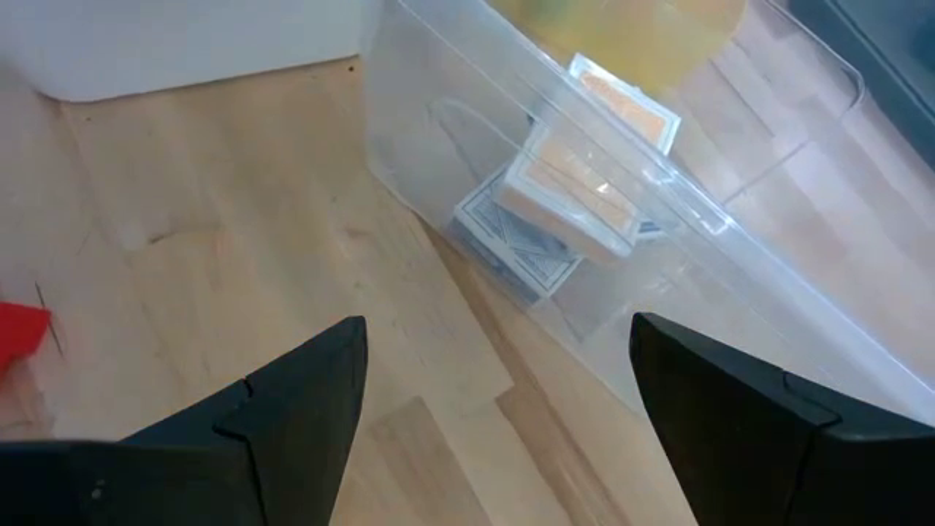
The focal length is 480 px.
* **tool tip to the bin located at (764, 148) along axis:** 26 cm.
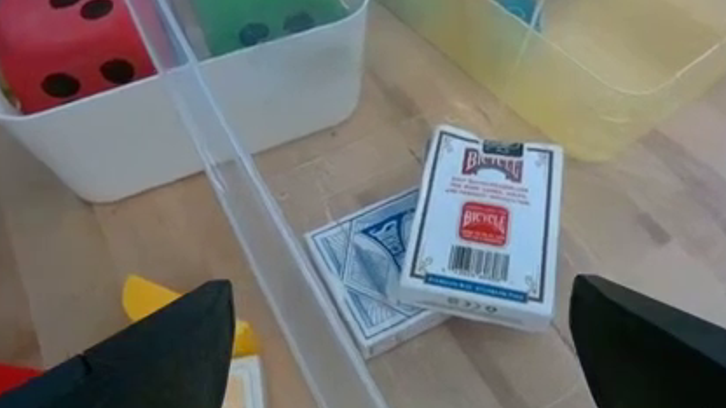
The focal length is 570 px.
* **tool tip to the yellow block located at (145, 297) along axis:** 13 cm.
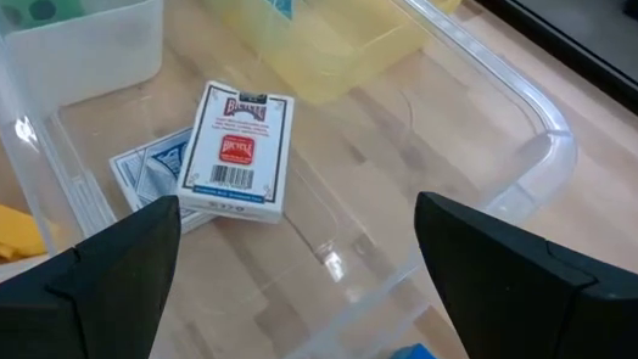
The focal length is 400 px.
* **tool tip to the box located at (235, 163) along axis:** 14 cm.
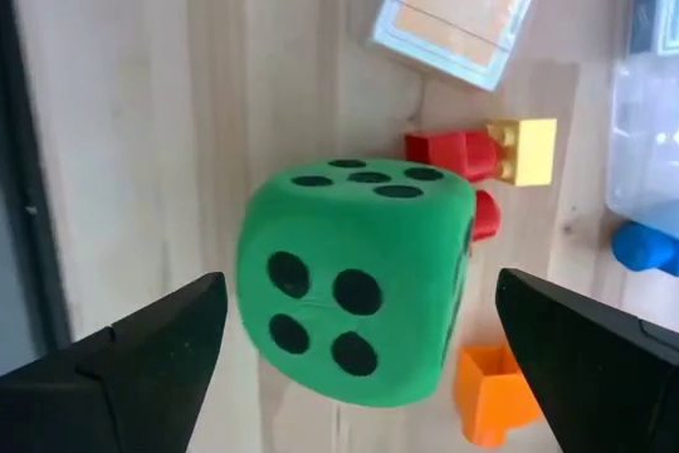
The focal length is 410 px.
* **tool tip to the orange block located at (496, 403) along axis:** 9 cm.
